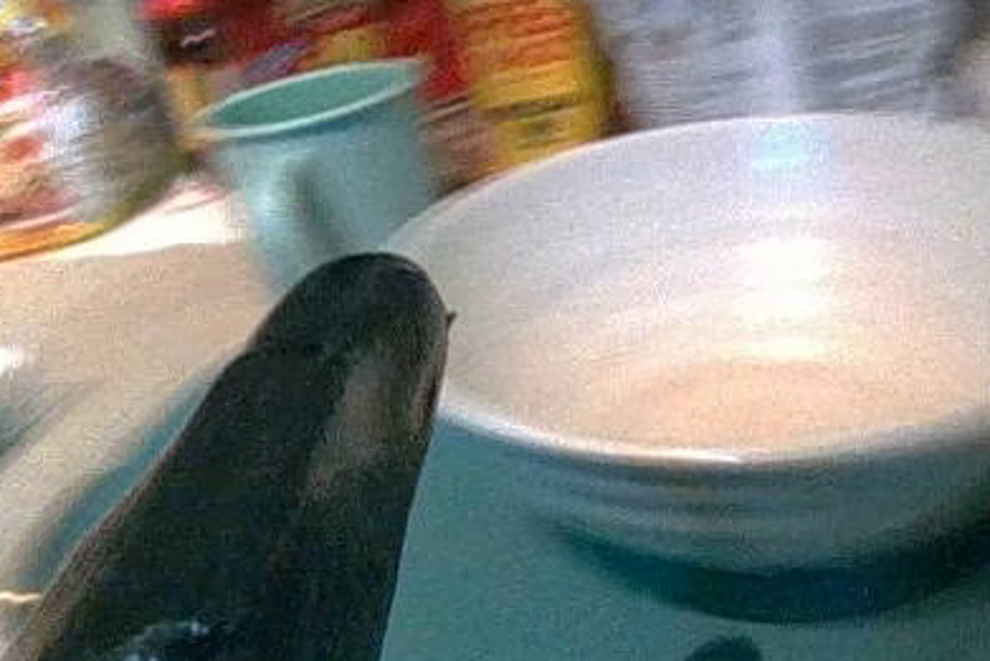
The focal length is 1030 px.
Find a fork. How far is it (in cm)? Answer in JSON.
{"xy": [1, 409], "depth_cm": 33.8}
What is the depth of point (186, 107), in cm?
53.6
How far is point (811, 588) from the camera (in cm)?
19.8
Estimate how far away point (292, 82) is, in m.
0.407
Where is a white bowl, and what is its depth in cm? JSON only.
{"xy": [720, 350], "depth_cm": 26.1}
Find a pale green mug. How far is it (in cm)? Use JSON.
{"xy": [322, 153], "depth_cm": 34.1}
